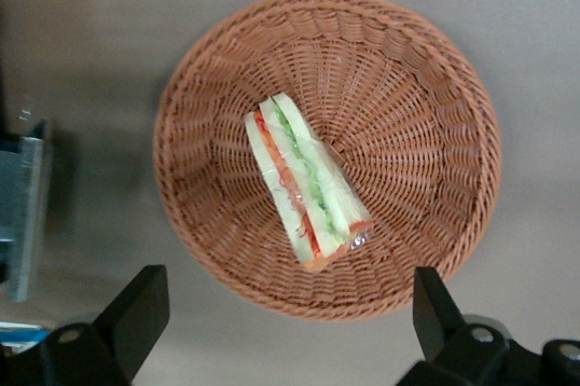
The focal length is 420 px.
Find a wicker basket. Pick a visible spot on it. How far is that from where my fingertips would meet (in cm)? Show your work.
Where the fingertips would meet: pixel (294, 272), depth: about 16.3 cm
Wicker basket: pixel (430, 90), depth: about 36.1 cm
Ahead = object depth - fingertip depth = 36.1 - 16.3 = 19.8 cm
Right of the fingertips: about 10.3 cm
Down from the fingertips: about -9.4 cm
Total distance = sqrt(ahead^2 + right^2 + down^2) = sqrt(19.8^2 + 10.3^2 + (-9.4)^2) = 24.2 cm
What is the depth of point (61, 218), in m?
0.452
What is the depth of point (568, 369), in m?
0.090
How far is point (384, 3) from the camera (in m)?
0.313
